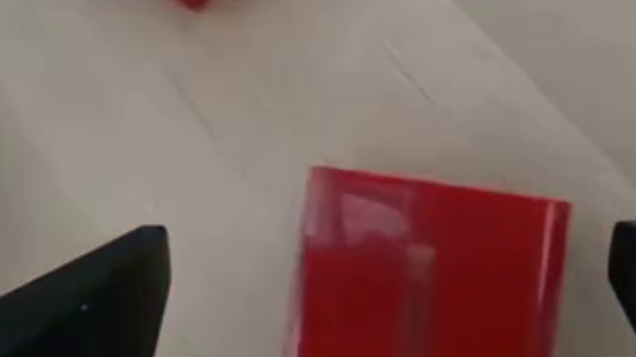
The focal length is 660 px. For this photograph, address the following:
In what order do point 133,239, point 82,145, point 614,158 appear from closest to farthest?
point 133,239 → point 614,158 → point 82,145

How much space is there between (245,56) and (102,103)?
3.6 cm

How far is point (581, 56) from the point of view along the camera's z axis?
0.129 m

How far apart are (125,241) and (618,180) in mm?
91

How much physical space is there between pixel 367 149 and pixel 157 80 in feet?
0.169

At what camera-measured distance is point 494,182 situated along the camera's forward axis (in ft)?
0.435

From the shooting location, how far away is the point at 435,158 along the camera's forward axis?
136 mm

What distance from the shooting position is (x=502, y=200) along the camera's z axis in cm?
10.6

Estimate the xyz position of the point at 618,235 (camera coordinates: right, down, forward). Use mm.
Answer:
(49, 9, 107)

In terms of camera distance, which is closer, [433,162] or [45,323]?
[45,323]

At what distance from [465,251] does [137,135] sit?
3.24 inches

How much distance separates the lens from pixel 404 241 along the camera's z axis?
11.1 cm

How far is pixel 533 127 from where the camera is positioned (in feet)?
0.430

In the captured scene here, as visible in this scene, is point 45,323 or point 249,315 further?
point 249,315

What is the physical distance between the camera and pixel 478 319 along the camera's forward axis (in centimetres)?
10.7

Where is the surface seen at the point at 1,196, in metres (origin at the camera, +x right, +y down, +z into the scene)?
(-0.076, 0.004, 0.161)

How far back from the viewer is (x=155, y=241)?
105mm

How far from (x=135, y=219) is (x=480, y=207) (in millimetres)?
81

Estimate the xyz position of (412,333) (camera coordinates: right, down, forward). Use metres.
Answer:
(0.016, 0.025, 0.109)

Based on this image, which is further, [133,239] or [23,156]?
[23,156]

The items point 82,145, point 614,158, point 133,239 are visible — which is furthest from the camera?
point 82,145

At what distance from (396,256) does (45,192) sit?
9.1 centimetres

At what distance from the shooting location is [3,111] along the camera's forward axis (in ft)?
0.532
